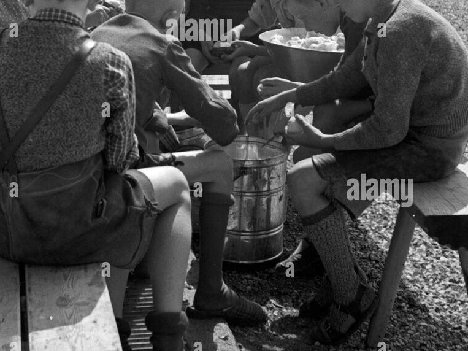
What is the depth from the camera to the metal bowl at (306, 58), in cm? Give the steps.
Edges: (259, 38), (344, 47)
True size across the line of sight ≈ 38.1 cm
Apparent size = √((344 - 259)² + (47 - 38)²) = 85 px
Focal length ≈ 1000 px
Depth = focal length × true size / apparent size = 1000 × 38.1 / 85 = 448.2 cm
